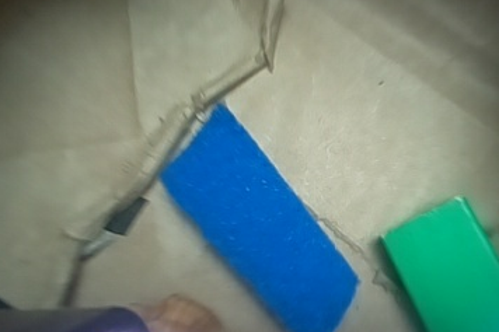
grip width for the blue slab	3 cm
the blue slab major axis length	7 cm
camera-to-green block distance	14 cm
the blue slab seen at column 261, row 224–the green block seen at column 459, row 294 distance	6 cm
